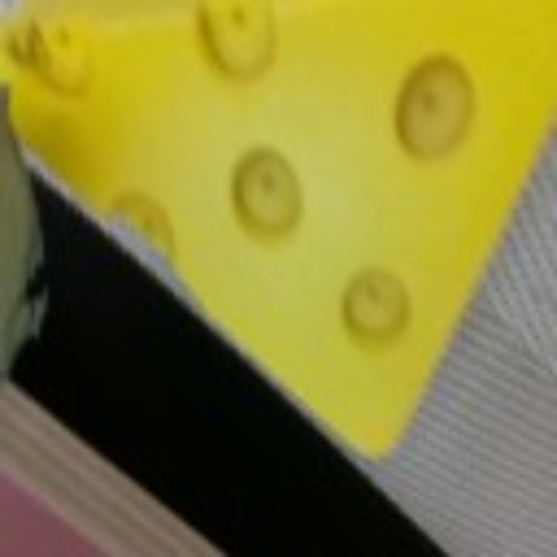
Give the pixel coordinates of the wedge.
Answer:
(285, 197)

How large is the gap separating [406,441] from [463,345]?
0.060ft

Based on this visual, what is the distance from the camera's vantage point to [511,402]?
0.342ft

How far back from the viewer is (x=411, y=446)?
10.6cm

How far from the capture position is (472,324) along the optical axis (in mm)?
99

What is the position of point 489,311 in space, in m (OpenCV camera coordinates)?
(0.039, 0.004, 0.099)

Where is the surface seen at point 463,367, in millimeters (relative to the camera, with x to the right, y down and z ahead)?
(35, 12, 102)

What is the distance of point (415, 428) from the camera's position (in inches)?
4.12

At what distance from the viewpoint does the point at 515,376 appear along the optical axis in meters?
0.103

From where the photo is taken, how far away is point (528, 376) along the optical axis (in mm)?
103

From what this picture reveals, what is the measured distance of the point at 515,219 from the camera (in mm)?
94

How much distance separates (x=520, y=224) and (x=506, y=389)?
25 mm

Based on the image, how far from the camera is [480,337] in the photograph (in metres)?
0.100
